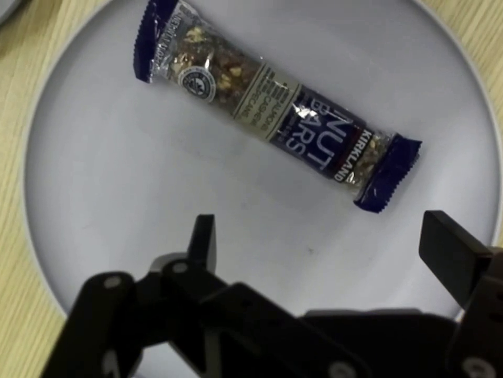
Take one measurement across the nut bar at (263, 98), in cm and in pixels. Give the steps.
True size ~ 16.0 cm
Edges: (140, 27), (401, 179)
Apparent size = sqrt((401 - 140)**2 + (179 - 27)**2) = 302 px
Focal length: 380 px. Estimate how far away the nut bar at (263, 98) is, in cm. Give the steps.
Depth = focal length * true size / apparent size = 380 * 16.0 / 302 = 20.1 cm
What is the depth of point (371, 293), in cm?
23.2
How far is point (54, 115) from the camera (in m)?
0.211
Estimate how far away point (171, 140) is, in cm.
21.9
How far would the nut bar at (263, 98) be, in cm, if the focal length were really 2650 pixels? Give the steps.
Depth = focal length * true size / apparent size = 2650 * 16.0 / 302 = 140.4 cm
